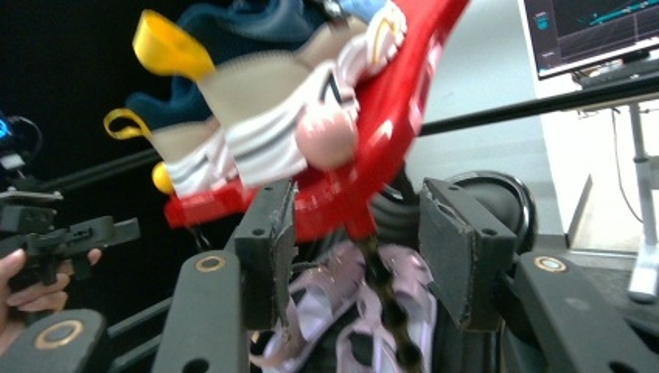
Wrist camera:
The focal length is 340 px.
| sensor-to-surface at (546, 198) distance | 5.0ft |
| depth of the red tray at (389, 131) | 0.6ft |
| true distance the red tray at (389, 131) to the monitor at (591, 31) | 5.0ft |
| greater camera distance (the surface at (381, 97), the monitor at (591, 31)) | The monitor at (591, 31) |
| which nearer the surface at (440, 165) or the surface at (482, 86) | The surface at (482, 86) |
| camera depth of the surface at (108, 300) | 3.6ft |
